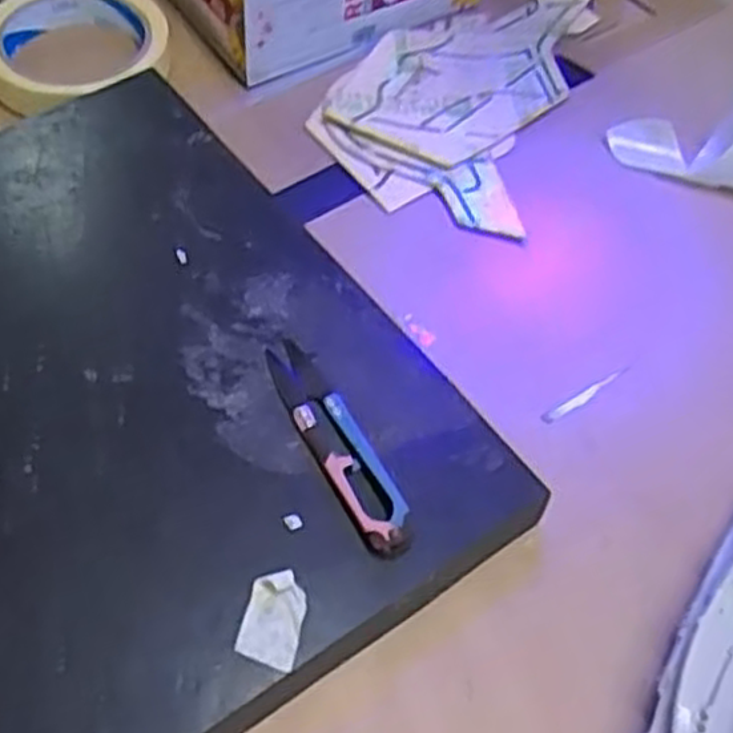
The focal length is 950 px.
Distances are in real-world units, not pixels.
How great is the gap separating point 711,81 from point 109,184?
0.334 metres

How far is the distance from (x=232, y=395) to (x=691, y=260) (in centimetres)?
23.7

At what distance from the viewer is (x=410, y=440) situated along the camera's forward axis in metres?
0.370

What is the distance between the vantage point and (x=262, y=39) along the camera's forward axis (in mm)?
498

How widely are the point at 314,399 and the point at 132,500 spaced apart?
0.081m

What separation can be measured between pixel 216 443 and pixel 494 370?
0.439 ft

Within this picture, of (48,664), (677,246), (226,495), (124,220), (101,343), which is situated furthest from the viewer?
(677,246)

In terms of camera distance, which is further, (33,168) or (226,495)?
(33,168)

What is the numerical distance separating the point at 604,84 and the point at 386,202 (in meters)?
0.153

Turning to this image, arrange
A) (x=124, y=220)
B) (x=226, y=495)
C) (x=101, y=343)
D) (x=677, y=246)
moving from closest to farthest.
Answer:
(x=226, y=495) → (x=101, y=343) → (x=124, y=220) → (x=677, y=246)

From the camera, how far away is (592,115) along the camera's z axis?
524mm

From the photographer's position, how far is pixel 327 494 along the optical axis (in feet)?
1.161

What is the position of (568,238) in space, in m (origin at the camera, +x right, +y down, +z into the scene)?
(0.097, -0.062, 0.474)

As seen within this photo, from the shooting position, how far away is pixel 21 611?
31.5 cm

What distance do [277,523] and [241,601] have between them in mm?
33

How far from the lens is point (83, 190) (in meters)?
0.433

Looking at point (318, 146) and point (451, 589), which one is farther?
point (318, 146)

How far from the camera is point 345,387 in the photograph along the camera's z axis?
38.1 centimetres

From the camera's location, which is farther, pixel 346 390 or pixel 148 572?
pixel 346 390

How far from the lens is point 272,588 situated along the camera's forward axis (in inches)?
12.92

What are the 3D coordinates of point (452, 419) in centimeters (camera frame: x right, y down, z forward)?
(3.3, 2.1, 37.7)

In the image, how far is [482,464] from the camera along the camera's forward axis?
36.8 cm

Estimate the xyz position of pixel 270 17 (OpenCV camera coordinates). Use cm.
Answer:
(-5.0, -18.0, 49.1)
